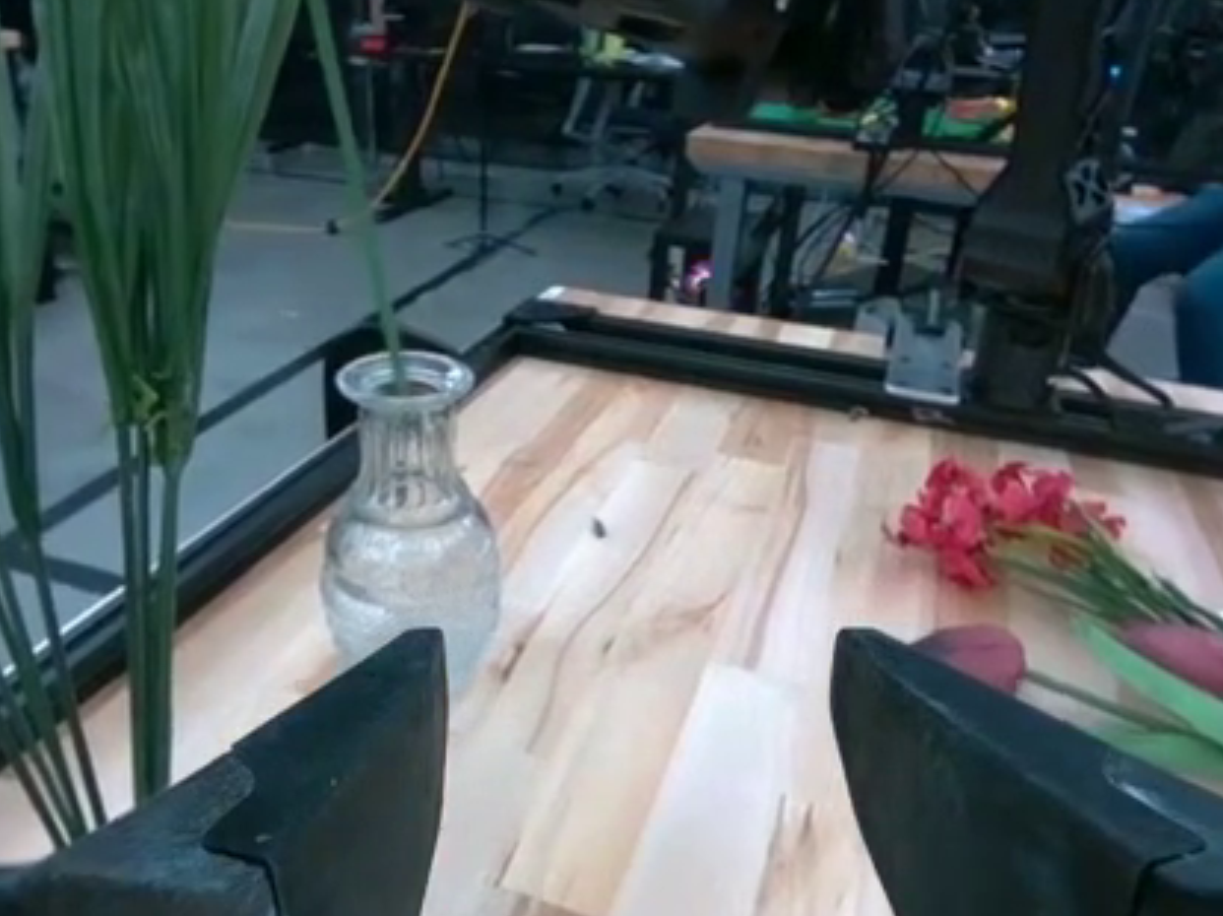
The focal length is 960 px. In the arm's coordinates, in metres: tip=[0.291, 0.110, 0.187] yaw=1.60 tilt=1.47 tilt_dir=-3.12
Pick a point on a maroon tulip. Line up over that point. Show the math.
Maroon tulip: pixel (1189, 651)
Going straight down, the gripper lands: below the picture
Error right in the picture ≈ 0.280 m
Error up in the picture ≈ 0.257 m
Picture right, in the arm's axes = (cos(yaw), sin(yaw)) = (cos(1.60), sin(1.60)) = (-0.029, 1.000)
Picture up, in the arm's axes = (-sin(yaw), cos(yaw)) = (-1.000, -0.029)
Move = error right × picture right + error up × picture up = 0.280 × (-0.029, 1.000) + 0.257 × (-1.000, -0.029) = (-0.265, 0.273) m
New position = tip + move = (0.291, 0.110) + (-0.265, 0.273) = (0.026, 0.383) m
Distance to move = √((-0.265)² + 0.273²) = 0.380 m
Already lined up (within 0.02 m)? 0.380 ≥ 0.02, so no
